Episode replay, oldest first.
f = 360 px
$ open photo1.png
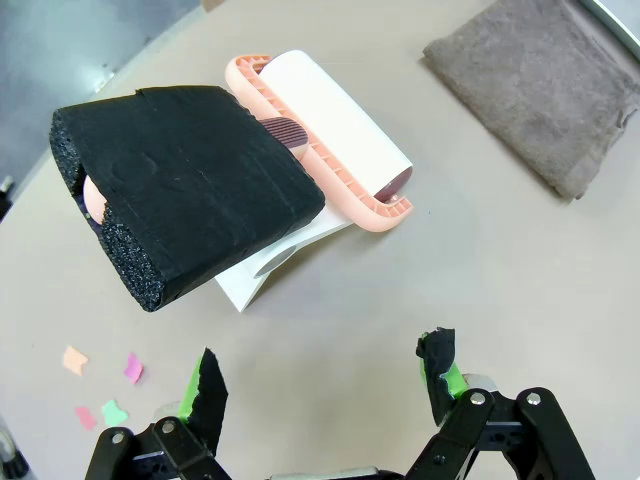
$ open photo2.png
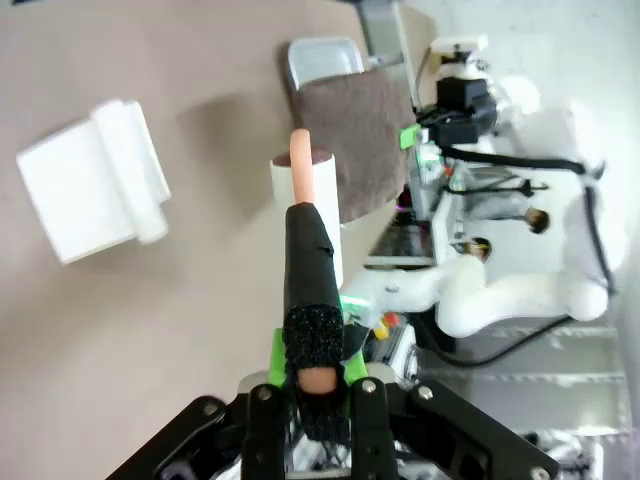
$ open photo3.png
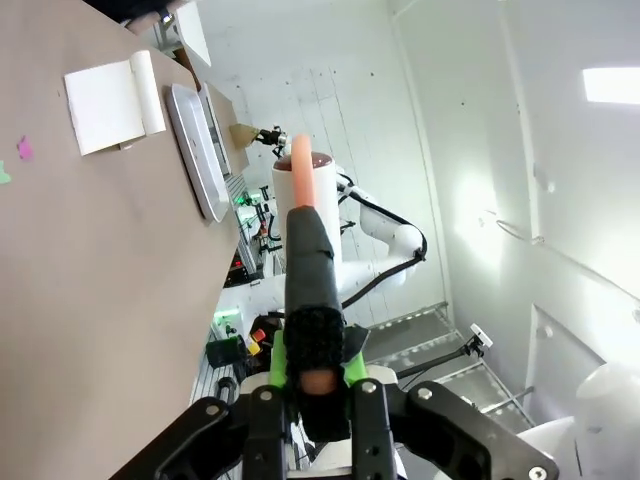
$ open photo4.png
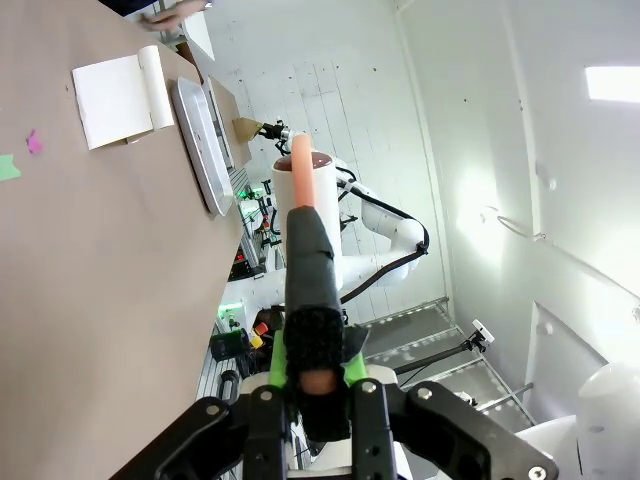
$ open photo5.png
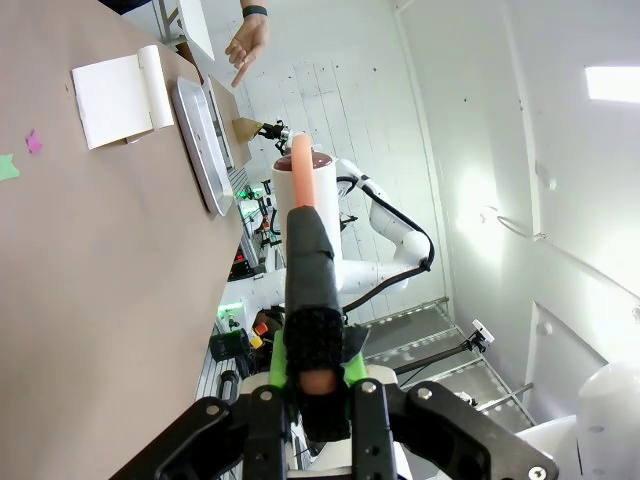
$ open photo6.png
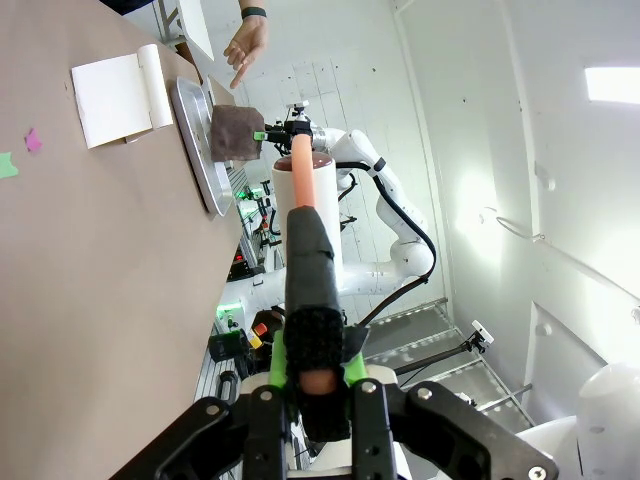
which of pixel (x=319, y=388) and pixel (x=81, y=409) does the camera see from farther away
pixel (x=81, y=409)
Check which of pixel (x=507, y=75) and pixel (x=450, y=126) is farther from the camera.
pixel (x=450, y=126)
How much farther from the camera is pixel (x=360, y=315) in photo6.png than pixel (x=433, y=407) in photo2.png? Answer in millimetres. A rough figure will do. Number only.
4596
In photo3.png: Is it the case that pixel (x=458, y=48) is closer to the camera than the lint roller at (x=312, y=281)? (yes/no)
no
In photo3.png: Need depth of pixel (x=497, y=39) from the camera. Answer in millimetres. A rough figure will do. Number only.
2156
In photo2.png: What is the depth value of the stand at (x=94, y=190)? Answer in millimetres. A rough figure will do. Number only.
241
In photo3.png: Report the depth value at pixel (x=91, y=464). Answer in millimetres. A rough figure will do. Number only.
216
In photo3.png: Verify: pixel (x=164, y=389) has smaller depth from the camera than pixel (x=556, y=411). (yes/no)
yes
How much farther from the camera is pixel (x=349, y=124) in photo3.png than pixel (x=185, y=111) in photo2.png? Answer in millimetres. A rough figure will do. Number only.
3631
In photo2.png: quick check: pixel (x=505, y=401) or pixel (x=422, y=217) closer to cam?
pixel (x=422, y=217)
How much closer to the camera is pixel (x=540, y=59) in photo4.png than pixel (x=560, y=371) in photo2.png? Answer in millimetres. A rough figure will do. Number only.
1079
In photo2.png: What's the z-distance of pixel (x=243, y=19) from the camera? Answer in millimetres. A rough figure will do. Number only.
448
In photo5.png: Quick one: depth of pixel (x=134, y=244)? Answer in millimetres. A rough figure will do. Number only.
412
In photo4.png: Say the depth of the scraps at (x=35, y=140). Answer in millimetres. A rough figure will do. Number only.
238
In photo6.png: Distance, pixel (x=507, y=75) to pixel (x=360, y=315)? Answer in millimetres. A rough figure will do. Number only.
3372
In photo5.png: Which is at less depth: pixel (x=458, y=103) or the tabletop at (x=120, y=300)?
tabletop at (x=120, y=300)
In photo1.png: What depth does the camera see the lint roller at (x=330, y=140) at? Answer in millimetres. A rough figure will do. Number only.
180
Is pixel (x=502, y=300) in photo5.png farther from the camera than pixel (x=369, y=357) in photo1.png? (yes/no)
yes
